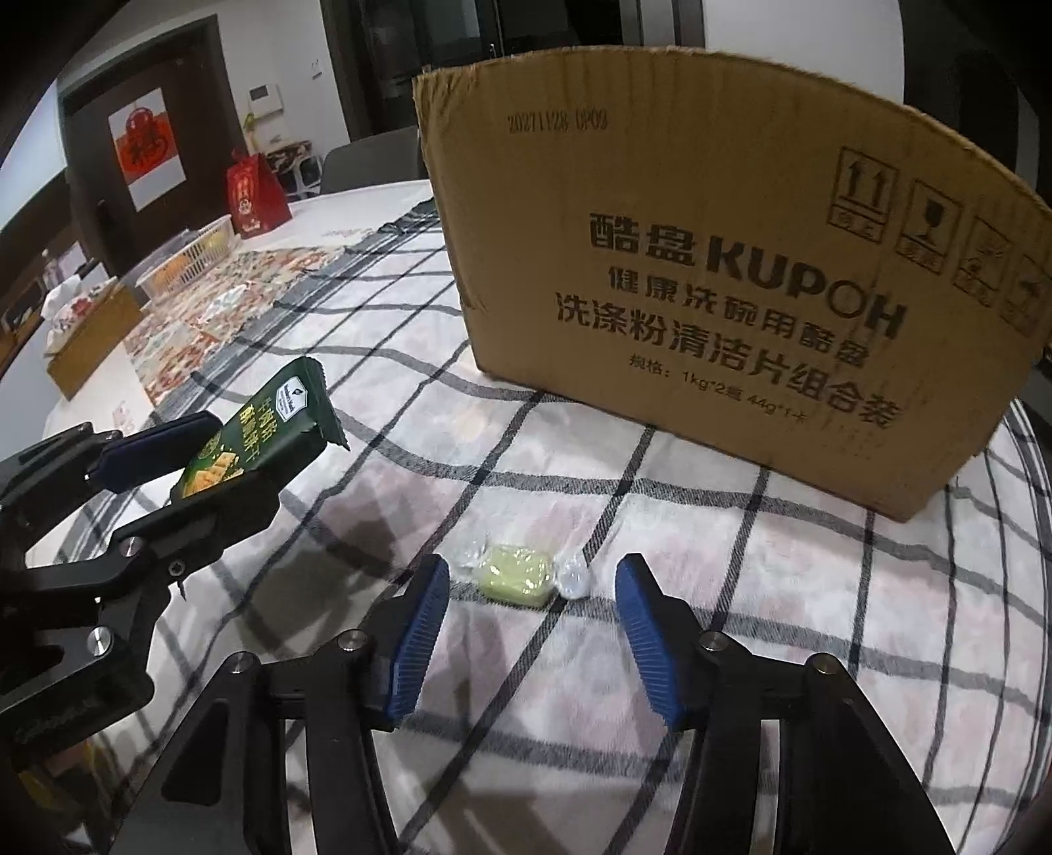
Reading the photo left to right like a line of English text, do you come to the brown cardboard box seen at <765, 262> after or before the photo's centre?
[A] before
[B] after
B
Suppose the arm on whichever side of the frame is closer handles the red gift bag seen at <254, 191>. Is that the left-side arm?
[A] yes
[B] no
A
